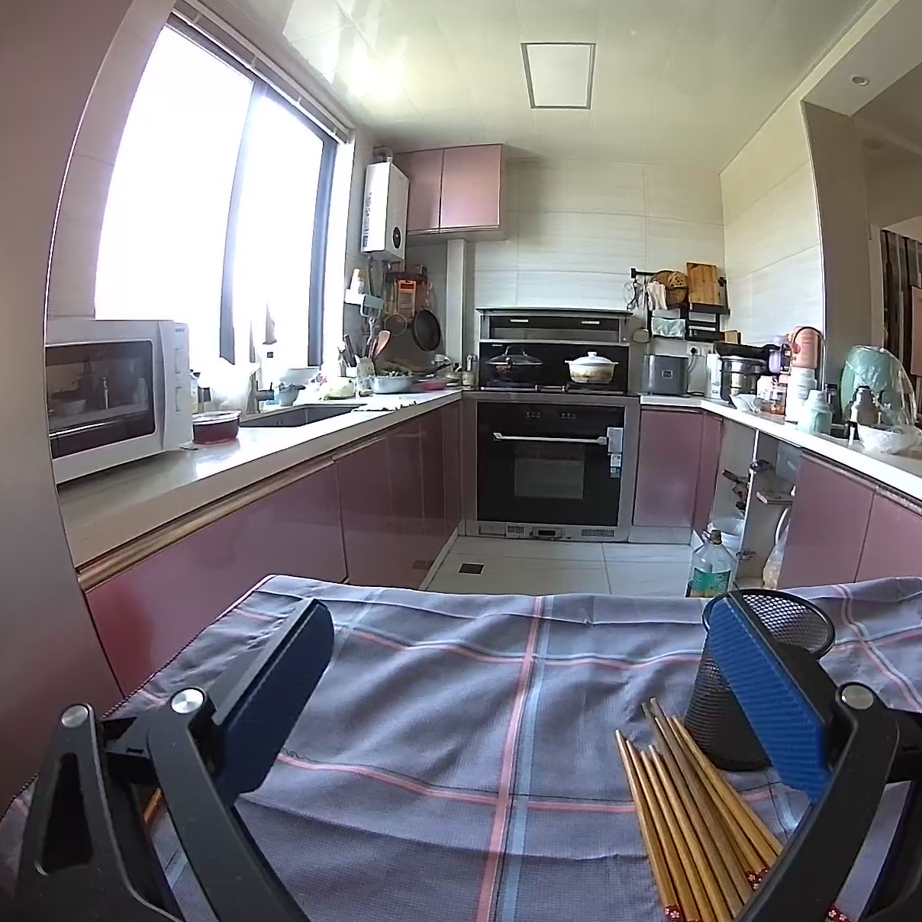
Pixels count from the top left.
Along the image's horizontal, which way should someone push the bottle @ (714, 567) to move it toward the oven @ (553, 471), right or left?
Left

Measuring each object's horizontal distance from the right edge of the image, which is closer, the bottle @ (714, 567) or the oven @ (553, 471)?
The bottle

